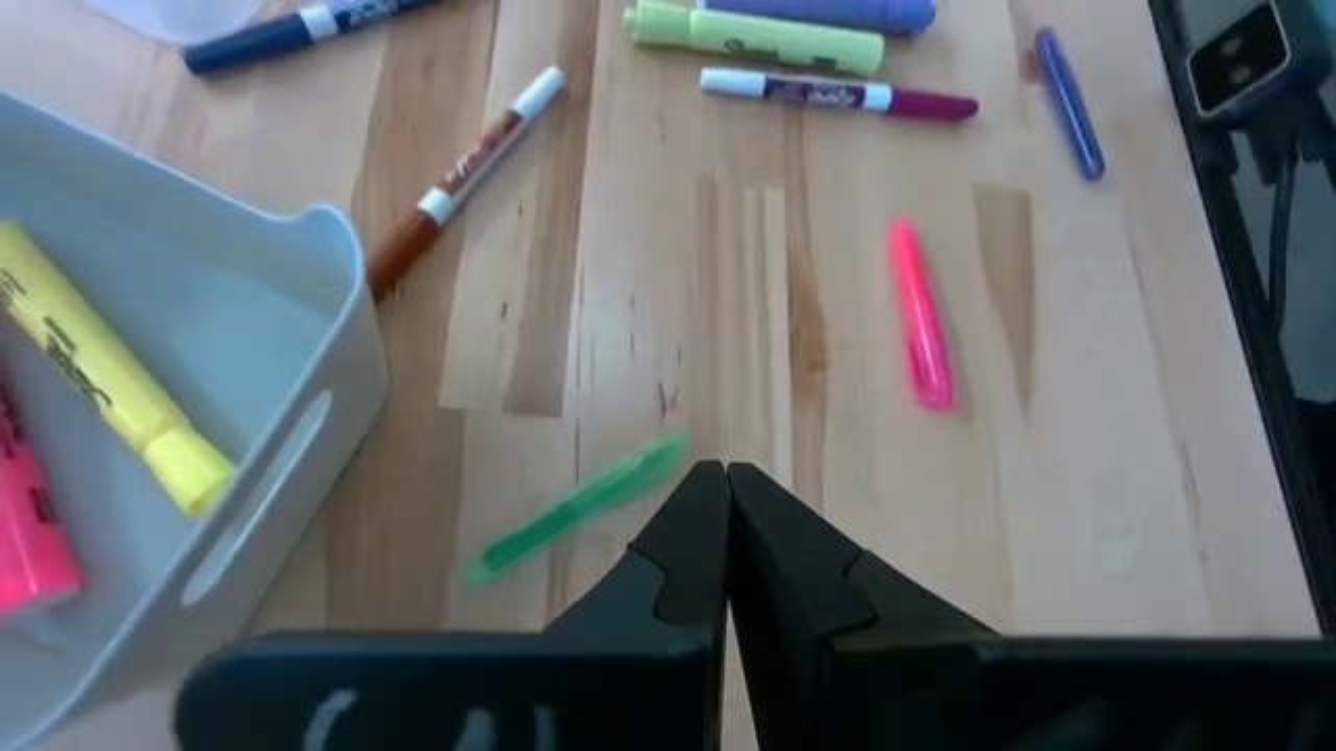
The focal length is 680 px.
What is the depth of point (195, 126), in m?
0.26
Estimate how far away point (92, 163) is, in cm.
20.4
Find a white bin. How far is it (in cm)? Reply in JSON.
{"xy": [209, 397], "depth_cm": 22.4}
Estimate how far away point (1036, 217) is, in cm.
32.1
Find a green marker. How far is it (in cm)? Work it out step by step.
Position in the image: (575, 512)
Edge pixels: (463, 573), (686, 445)
Apparent size = √((686 − 463)² + (573 − 445)²) = 257 px
Real size ≈ 8.8 cm
Distance = focal length × real size ÷ apparent size = 680 × 8.8 ÷ 257 = 23.3 cm
